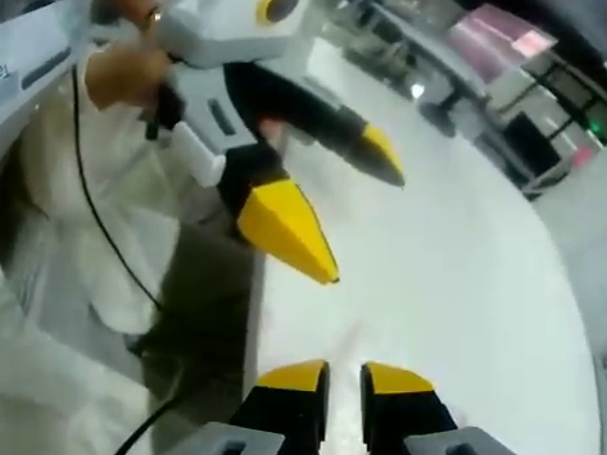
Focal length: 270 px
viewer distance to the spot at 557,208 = 1776 mm.
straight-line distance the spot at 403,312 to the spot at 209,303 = 232 mm.
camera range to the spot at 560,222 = 1744 mm.
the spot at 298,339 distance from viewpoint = 136 mm.
